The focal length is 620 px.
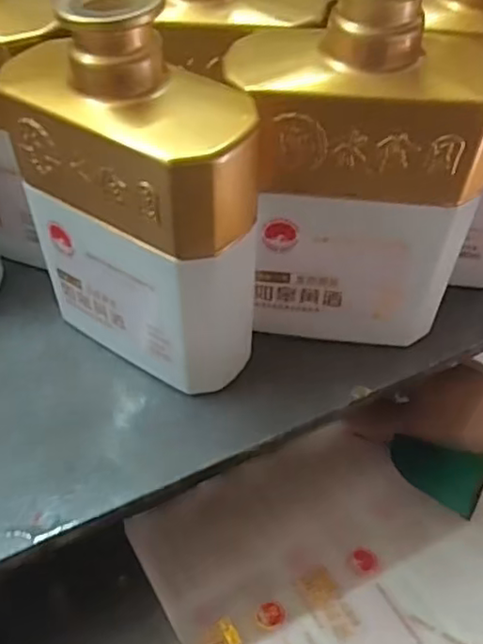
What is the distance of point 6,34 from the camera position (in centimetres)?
28.8

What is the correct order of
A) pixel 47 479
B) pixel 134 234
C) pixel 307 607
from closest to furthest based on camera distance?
pixel 134 234 < pixel 47 479 < pixel 307 607

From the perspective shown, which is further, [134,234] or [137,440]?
[137,440]

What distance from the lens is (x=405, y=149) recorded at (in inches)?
10.27

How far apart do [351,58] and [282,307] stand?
4.78 inches

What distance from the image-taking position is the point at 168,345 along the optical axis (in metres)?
0.29

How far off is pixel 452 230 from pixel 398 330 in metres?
0.06

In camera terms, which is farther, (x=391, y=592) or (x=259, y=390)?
(x=391, y=592)

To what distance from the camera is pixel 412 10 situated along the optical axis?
247 millimetres

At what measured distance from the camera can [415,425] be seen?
0.40m

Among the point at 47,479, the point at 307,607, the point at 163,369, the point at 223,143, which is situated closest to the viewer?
the point at 223,143

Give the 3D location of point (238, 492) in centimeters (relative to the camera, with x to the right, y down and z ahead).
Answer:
(-0.2, 11.4, 40.8)

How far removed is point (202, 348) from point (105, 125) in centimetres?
10.5

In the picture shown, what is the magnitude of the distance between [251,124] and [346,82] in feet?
0.14

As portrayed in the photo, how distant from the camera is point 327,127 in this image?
0.847 ft

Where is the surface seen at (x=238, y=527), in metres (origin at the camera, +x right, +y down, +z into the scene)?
(-0.002, 0.134, 0.394)

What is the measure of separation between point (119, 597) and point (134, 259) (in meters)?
0.22

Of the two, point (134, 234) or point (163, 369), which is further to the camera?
point (163, 369)

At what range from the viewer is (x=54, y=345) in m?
0.34

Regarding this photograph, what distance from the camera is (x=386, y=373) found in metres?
0.33

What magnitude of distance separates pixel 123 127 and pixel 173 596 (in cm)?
26.8

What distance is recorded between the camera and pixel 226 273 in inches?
10.74

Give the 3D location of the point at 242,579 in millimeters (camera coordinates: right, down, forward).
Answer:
(1, 160, 372)
